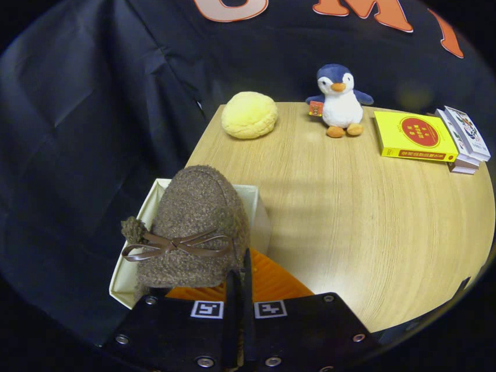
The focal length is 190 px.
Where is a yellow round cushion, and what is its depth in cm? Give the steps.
Pixel: (249, 112)
Edges: (221, 115), (277, 115)
Span in the image = 277 − 221 = 56 px
Physical span ≈ 15.6 cm
Depth = focal length × physical span ÷ span in the image = 190 × 15.6 ÷ 56 = 52.9 cm
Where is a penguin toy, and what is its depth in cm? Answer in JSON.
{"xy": [340, 99], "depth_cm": 41.4}
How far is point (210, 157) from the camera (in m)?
0.553
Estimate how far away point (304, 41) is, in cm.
47.5
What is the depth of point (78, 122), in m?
0.482
